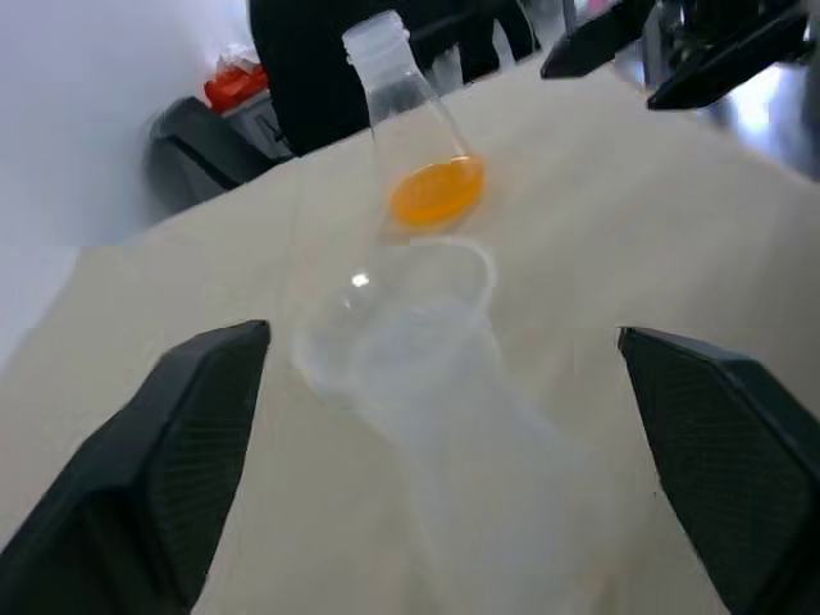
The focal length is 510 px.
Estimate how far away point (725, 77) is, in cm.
21.1
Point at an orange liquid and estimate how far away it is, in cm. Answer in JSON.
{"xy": [440, 191], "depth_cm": 43.0}
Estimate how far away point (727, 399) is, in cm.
6.8
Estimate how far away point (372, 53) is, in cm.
37.2
